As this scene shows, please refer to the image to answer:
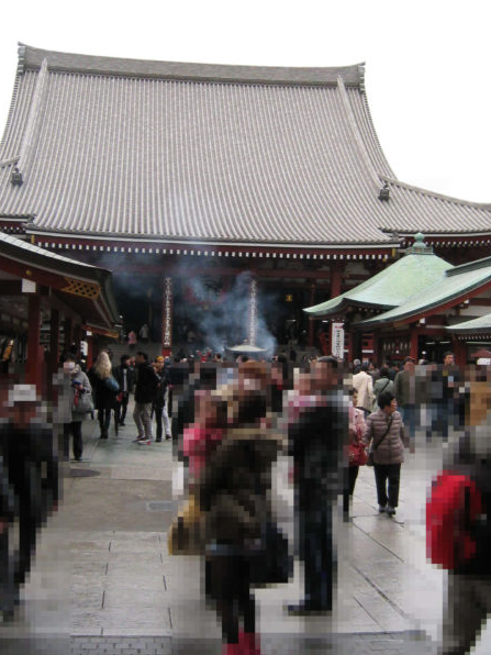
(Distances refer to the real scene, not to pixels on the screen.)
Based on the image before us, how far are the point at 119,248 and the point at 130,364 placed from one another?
738 cm

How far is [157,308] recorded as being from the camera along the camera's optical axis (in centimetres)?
3005

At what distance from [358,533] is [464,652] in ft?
14.2

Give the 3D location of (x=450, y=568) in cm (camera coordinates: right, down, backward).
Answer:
(84, 99, -351)

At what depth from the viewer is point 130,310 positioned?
30332 millimetres

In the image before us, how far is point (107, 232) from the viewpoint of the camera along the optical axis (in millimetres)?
25509

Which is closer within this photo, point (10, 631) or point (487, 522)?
point (487, 522)

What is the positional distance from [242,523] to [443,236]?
24544mm

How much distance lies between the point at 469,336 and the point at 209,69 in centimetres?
2136

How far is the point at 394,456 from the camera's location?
26.9ft

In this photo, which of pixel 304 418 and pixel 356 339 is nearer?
pixel 304 418

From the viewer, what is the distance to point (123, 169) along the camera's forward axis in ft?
104

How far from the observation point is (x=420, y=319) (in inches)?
832

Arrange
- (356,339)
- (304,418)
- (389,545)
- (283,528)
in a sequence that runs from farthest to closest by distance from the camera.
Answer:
1. (356,339)
2. (389,545)
3. (304,418)
4. (283,528)

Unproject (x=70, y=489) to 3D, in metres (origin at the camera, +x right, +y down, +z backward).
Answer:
(-1.92, 1.79, -9.63)

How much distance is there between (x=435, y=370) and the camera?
52.6 ft

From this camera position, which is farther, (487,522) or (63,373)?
(63,373)

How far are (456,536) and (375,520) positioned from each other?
5.13 m

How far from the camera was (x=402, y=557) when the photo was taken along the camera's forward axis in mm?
6924

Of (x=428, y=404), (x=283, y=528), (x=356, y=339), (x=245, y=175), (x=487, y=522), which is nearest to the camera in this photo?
(x=487, y=522)

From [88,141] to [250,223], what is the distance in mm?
8974

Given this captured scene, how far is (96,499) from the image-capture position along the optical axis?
359 inches

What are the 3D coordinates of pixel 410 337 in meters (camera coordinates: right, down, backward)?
(4.21, 0.27, -22.20)
